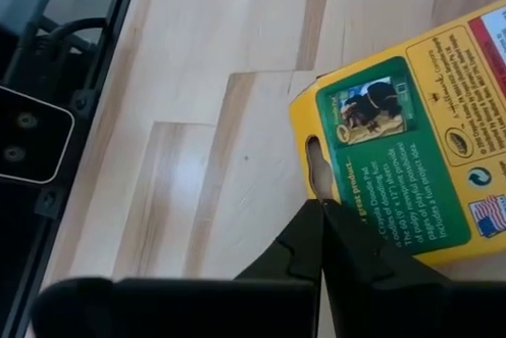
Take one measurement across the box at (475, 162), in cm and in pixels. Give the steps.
Actual span ≈ 7.0 cm
Endpoints: (448, 24), (493, 251)
Span in pixels = √((493 - 448)² + (251 - 24)²) = 231 px
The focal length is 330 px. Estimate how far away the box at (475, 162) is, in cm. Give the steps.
Distance = focal length · actual span / span in pixels = 330 · 7.0 / 231 = 10.0 cm
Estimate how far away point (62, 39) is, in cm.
19.4
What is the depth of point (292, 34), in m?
0.15
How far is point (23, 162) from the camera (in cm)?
16.9
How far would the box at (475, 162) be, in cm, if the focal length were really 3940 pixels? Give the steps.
Distance = focal length · actual span / span in pixels = 3940 · 7.0 / 231 = 119.4 cm
